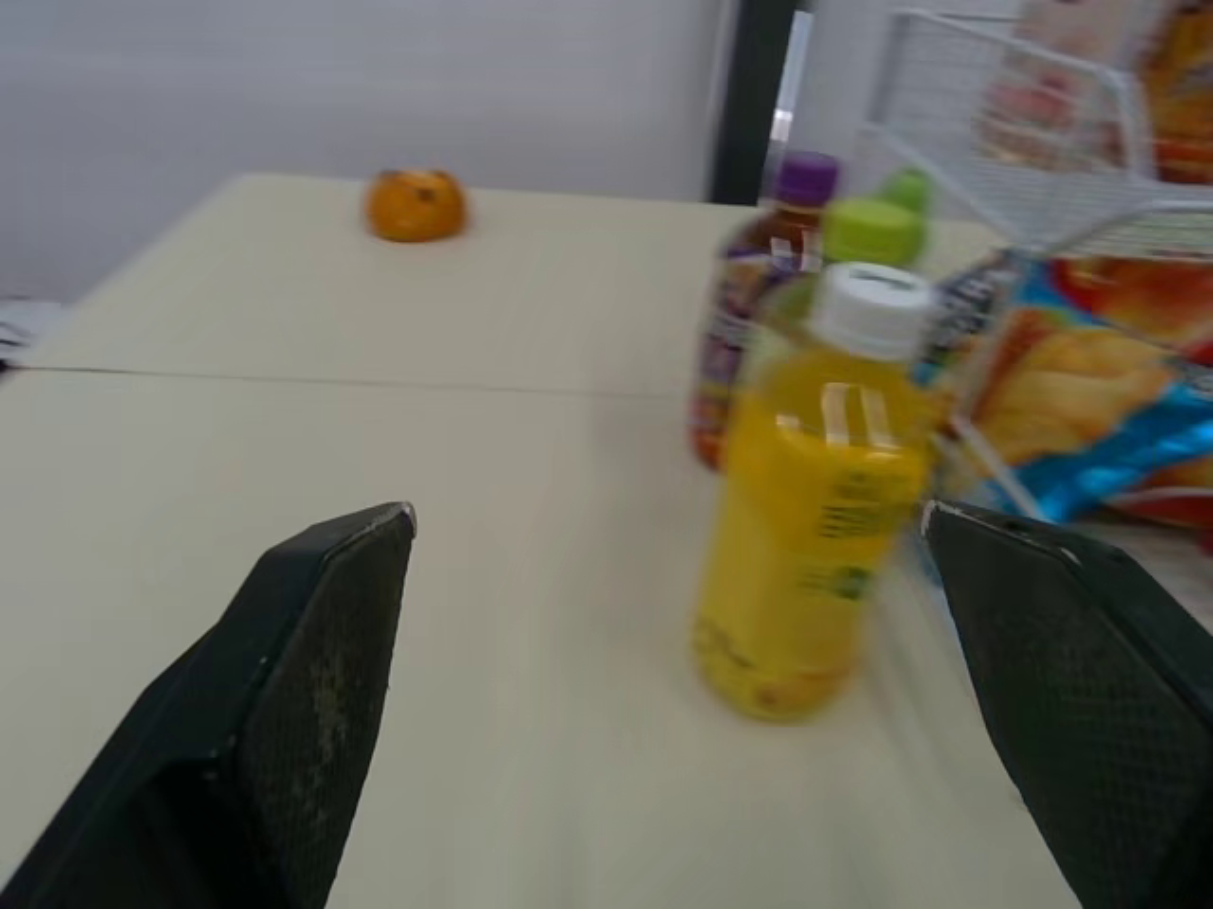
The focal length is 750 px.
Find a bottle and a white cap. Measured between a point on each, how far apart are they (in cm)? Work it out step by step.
Bottle: pixel (827, 436), depth ~ 20.1 cm
White cap: pixel (869, 313), depth ~ 19.2 cm
Gap across the image ~ 3.3 cm
Depth gap = 20.1 - 19.2 = 0.9 cm
Straight-line distance = sqrt(gap across the image**2 + depth gap**2) = sqrt(3.3**2 + 0.9**2) = 3.4 cm
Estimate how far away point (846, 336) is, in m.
0.196
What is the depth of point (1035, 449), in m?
0.309
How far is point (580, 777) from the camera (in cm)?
23.5
